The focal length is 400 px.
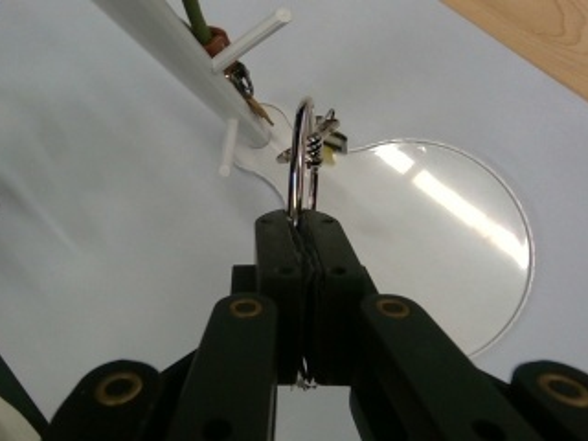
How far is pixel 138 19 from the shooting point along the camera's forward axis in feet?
0.469

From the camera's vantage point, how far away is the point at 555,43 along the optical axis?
0.318 meters

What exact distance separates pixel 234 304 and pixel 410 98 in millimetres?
284

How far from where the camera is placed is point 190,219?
1.124 ft

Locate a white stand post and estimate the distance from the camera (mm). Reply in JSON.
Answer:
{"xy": [171, 54], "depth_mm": 169}

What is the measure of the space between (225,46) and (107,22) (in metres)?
0.239

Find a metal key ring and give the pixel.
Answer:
(300, 153)

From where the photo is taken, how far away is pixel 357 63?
0.325 metres

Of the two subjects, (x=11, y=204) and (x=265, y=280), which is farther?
(x=11, y=204)

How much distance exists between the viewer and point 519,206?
11.37 inches

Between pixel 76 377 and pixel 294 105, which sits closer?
pixel 294 105

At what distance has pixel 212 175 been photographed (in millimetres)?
342

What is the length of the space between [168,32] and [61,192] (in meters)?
0.281

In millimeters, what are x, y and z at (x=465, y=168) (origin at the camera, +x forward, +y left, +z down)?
(300, -123, -38)

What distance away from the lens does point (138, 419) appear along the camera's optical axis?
4.8 centimetres

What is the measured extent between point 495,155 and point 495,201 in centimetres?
3.4

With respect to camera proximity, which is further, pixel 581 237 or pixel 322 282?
pixel 581 237

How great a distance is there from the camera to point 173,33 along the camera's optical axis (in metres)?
0.160

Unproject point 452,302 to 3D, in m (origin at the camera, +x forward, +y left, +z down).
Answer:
(0.291, -0.111, 0.058)
